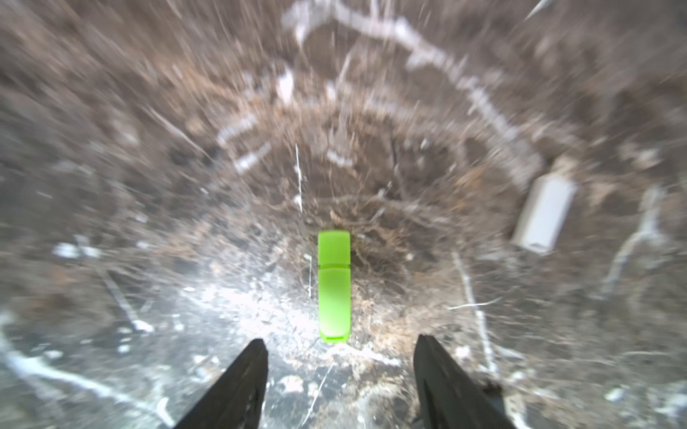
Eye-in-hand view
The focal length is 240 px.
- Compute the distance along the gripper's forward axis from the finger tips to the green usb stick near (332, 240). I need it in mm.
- Approximately 51 mm.
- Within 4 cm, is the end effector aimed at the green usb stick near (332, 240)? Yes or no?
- Yes.
